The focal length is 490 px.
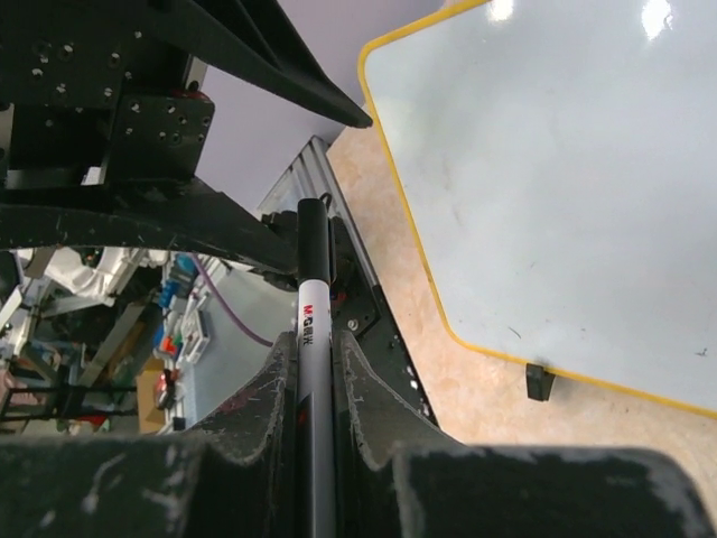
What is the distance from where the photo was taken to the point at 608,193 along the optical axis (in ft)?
0.926

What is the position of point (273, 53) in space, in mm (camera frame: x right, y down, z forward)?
(-33, -83, 185)

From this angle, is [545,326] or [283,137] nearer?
[545,326]

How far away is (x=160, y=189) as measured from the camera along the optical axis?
214mm

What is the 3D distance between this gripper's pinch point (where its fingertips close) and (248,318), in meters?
0.718

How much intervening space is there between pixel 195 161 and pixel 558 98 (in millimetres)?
199

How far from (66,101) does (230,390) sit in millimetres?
703

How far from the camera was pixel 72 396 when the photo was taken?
9.904 ft

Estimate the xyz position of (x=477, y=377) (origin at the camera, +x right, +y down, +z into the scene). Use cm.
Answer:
(11.5, 10.5, 47.4)

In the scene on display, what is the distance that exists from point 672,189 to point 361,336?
409 millimetres

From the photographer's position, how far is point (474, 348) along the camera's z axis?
45.3 cm

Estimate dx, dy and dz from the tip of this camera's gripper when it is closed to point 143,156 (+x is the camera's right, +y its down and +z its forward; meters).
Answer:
(-0.083, -0.071, 0.059)

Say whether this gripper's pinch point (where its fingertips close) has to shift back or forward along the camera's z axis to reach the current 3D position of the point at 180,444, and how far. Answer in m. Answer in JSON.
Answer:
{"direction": "back", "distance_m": 0.114}

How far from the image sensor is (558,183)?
0.990ft

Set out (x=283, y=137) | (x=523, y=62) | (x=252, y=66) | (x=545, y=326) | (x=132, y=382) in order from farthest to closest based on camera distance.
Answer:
1. (x=132, y=382)
2. (x=283, y=137)
3. (x=545, y=326)
4. (x=523, y=62)
5. (x=252, y=66)

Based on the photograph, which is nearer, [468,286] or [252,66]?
[252,66]

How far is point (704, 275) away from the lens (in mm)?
269

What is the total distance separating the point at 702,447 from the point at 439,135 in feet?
0.906

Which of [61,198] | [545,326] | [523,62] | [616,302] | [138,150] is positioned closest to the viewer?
[61,198]

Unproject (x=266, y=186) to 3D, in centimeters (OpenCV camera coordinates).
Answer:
(-17.5, -15.5, 90.7)

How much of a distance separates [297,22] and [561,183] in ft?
1.828

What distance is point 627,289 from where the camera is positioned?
30.7 centimetres

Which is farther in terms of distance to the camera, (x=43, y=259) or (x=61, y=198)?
(x=43, y=259)

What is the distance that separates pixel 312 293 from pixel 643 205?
0.212 m

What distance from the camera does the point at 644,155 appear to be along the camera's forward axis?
258mm

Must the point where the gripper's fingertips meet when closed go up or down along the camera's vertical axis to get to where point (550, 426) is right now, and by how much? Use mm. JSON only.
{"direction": "down", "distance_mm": 110}

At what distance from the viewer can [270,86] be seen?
0.535 feet
